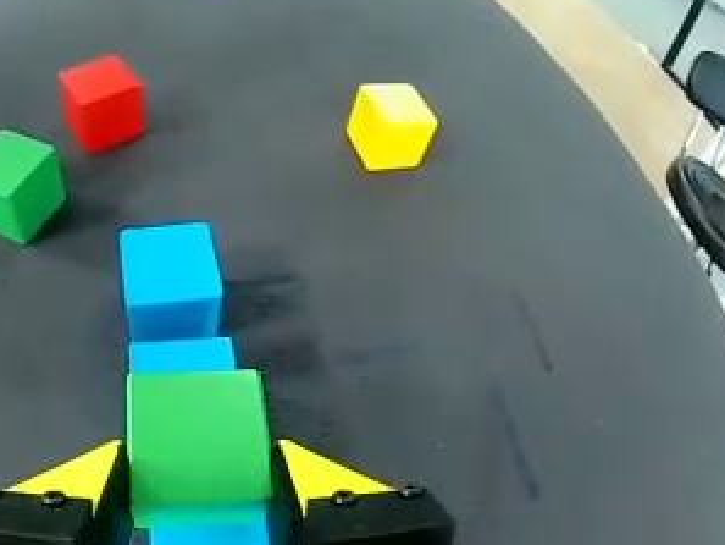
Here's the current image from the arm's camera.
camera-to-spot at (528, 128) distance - 31.8 cm.
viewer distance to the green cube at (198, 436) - 9.4 cm.
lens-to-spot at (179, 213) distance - 20.2 cm.
